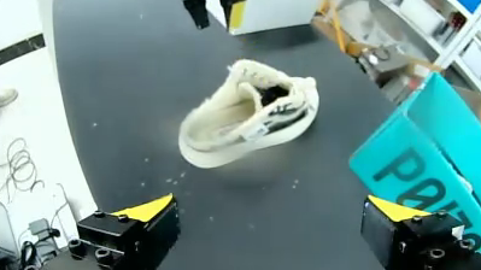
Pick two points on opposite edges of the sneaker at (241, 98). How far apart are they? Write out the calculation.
Physical size ≈ 12.8 cm
Opposite edges: (230, 67), (259, 148)
Apparent size = sqrt((259 - 230)^2 + (148 - 67)^2) = 86 px
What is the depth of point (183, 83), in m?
0.43
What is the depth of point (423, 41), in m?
2.06
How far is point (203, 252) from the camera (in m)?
0.27
